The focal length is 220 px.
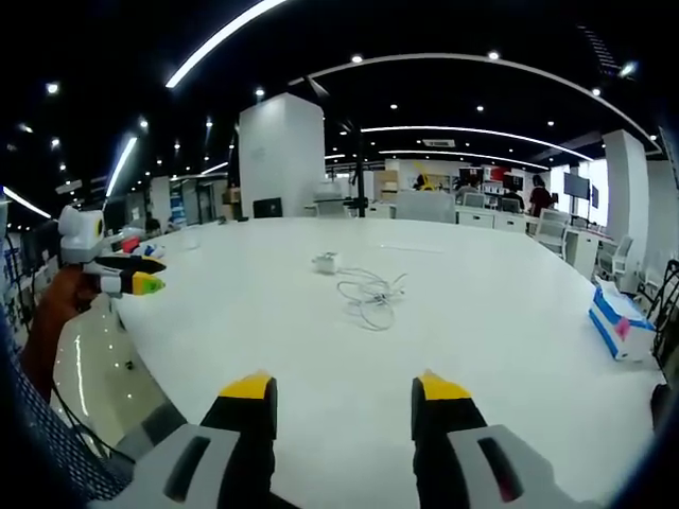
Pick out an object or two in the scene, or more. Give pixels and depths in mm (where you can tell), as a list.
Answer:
- cable (369, 293)
- adapter (326, 262): 442 mm

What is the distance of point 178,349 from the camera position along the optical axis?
20.9 cm

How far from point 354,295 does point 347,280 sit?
0.197ft

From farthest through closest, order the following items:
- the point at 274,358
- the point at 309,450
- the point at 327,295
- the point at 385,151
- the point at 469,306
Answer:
the point at 385,151 > the point at 327,295 > the point at 469,306 > the point at 274,358 > the point at 309,450

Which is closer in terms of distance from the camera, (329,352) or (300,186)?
(329,352)

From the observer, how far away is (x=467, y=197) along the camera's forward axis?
331.3 cm

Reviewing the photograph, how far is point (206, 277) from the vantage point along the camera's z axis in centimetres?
44.5

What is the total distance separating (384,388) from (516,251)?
67.6 cm

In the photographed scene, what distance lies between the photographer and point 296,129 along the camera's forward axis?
2.78 m

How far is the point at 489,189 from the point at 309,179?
168.21 inches

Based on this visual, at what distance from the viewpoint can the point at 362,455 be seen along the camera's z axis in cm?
11.2

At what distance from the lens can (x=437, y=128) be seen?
419.0 cm

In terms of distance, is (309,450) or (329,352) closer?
(309,450)

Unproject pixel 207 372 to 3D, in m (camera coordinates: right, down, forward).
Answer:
(-0.142, 0.110, 0.182)

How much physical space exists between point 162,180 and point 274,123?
4.76 m

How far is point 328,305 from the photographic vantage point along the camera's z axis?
0.32 metres

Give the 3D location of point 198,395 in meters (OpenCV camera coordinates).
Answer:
(-0.136, 0.120, 0.152)

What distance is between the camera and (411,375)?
18.5cm
